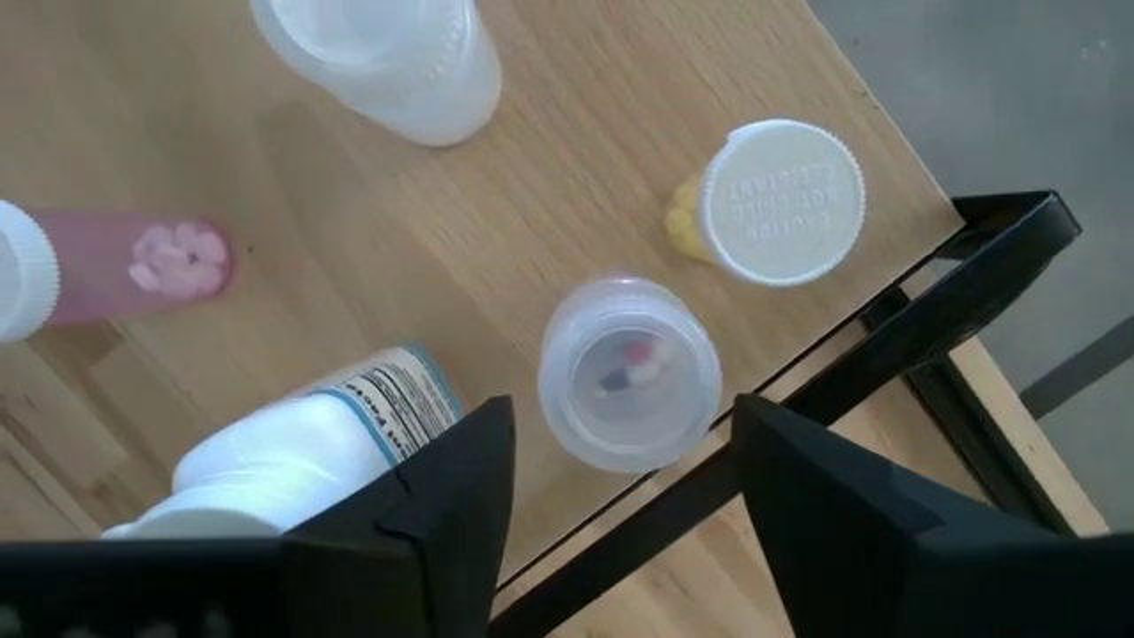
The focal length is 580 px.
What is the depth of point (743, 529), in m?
0.333
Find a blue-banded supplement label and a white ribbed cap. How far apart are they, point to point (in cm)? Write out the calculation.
Blue-banded supplement label: at (396, 390), depth ≈ 12.1 cm
White ribbed cap: at (29, 264), depth ≈ 9.5 cm
Offset in the image plane ≈ 5.9 cm
Depth offset = 12.1 - 9.5 = 2.6 cm
Distance = sqrt(offset in the image plane^2 + depth offset^2) = sqrt(5.9^2 + 2.6^2) = 6.4 cm
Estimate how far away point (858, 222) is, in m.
0.092
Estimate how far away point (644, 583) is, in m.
0.338
